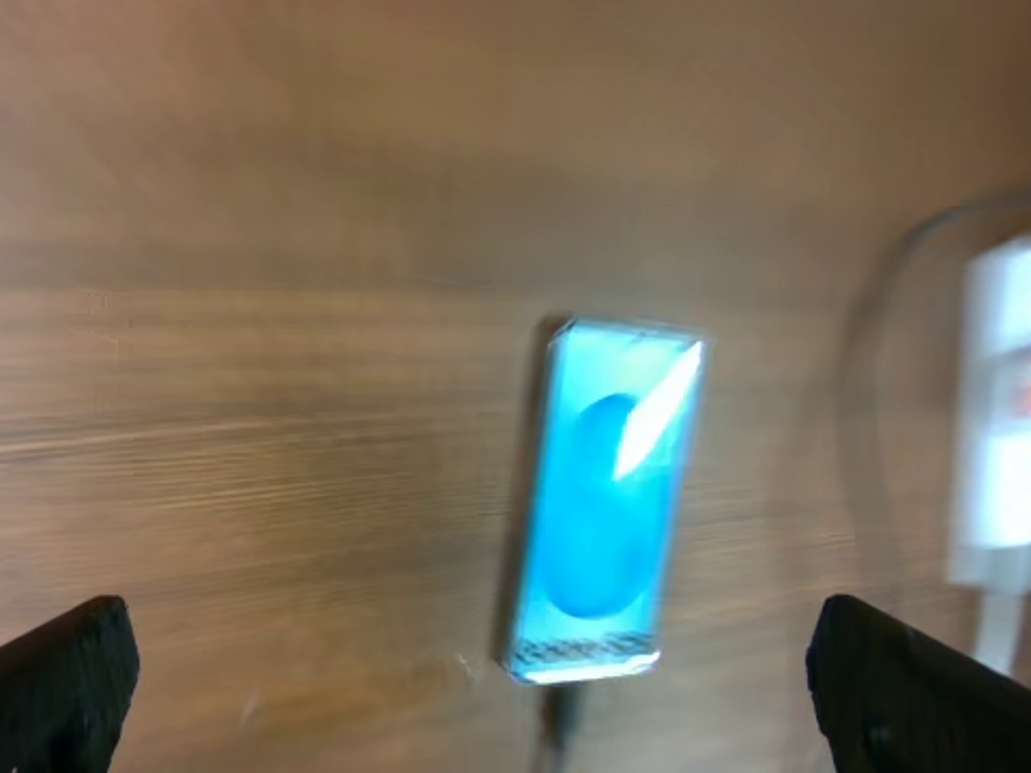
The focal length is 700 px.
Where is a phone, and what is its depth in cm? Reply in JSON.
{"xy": [628, 368], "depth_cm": 27.6}
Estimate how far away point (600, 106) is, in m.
0.26
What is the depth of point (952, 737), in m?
0.07
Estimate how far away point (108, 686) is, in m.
0.09
